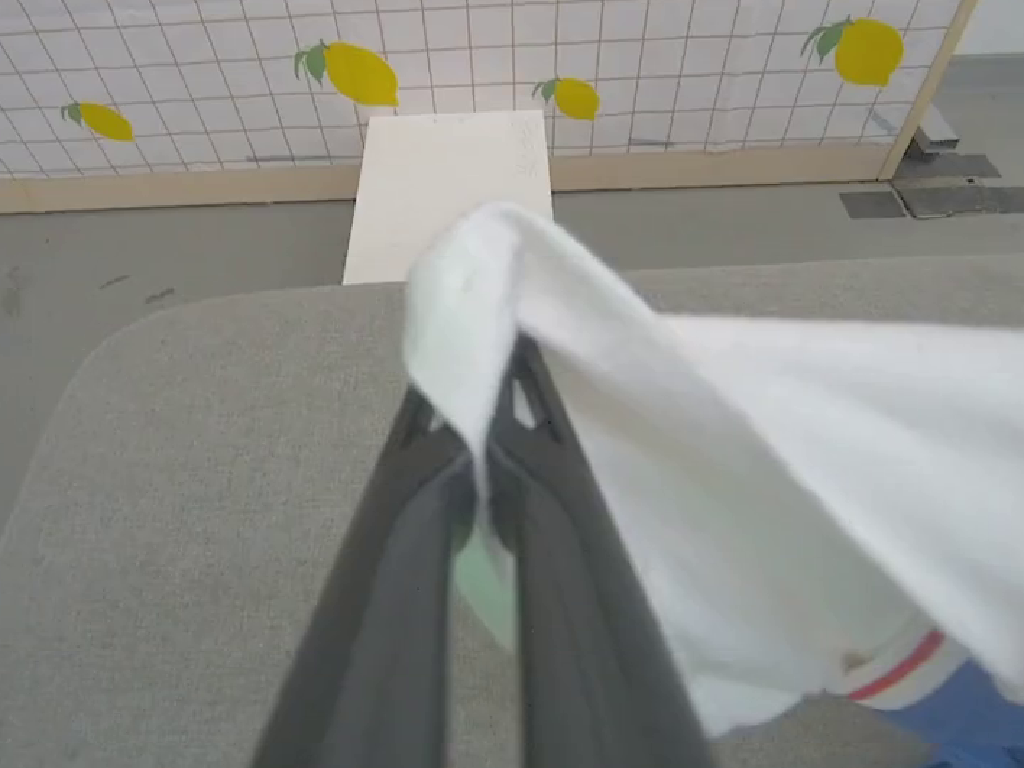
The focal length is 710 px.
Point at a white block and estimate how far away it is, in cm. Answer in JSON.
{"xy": [451, 161], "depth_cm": 78.8}
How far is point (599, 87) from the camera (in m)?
0.80
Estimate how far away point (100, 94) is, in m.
0.83
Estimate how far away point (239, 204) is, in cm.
96.1
